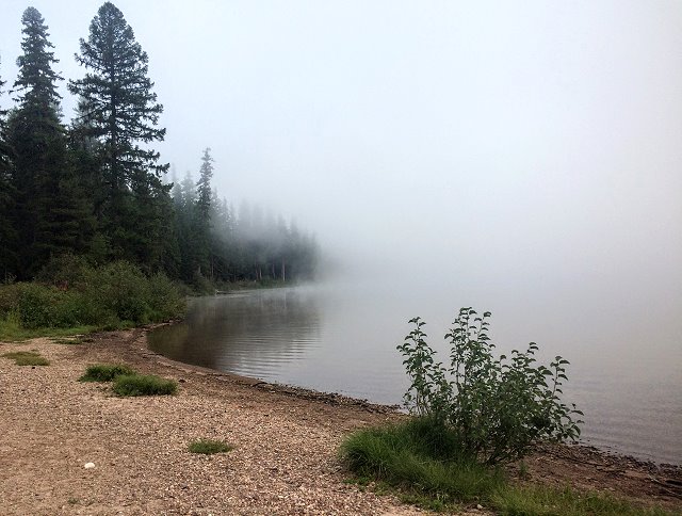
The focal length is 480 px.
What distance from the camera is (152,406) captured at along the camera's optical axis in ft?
30.0

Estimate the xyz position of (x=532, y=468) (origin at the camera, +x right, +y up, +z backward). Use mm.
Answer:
(2920, -3213, -7387)

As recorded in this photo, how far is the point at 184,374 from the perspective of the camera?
46.3ft

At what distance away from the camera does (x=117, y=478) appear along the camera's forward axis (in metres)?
5.53

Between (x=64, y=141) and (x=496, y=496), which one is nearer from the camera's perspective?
(x=496, y=496)

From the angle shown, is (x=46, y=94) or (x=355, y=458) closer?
(x=355, y=458)

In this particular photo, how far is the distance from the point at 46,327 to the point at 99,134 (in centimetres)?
2076

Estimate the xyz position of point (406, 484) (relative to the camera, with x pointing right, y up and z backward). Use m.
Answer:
(0.74, -2.56, -5.46)

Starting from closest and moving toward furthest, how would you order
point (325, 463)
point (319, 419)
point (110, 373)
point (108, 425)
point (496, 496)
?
point (496, 496) → point (325, 463) → point (108, 425) → point (319, 419) → point (110, 373)

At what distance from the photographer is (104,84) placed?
35.5 meters

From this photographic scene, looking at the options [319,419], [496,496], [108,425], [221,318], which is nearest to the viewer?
[496,496]

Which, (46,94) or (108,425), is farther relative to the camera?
(46,94)

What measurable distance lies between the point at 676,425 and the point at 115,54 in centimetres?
4056

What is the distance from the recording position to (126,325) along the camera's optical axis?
83.4 feet

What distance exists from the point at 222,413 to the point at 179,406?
0.94m

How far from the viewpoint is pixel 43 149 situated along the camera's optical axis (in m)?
37.4

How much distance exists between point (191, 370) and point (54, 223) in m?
22.5

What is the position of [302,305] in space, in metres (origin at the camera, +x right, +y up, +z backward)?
(-3.99, -4.87, -49.69)

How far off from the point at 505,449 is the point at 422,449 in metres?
1.06

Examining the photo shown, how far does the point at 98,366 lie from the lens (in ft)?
38.2

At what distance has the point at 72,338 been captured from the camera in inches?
762

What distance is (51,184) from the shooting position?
34531 millimetres

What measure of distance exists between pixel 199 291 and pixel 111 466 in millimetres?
69512
